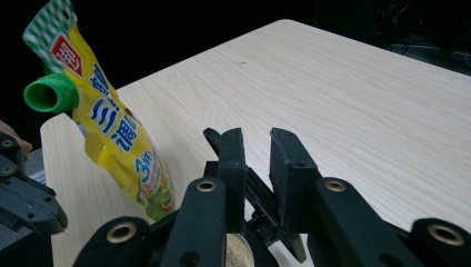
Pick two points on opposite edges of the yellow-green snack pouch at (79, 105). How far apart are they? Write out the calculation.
Physical size: about 14.0 cm
Edges: (31, 23), (135, 201)
Size in pixels = sqrt((135 - 31)^2 + (201 - 23)^2) = 206 px
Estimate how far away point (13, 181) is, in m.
0.147
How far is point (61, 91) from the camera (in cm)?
12.5
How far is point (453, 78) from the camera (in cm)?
37.4
